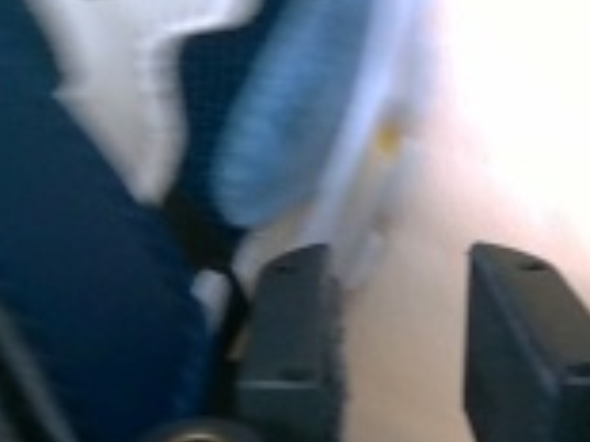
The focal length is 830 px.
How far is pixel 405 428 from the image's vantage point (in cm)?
14.2

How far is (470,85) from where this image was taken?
6.27 inches

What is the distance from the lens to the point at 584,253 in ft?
0.49

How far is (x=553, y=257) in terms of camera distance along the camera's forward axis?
0.15 meters

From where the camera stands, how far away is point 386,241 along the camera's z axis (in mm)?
151

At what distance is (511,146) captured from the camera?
15.6cm

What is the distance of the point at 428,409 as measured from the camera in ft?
0.47

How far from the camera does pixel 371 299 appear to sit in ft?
0.49
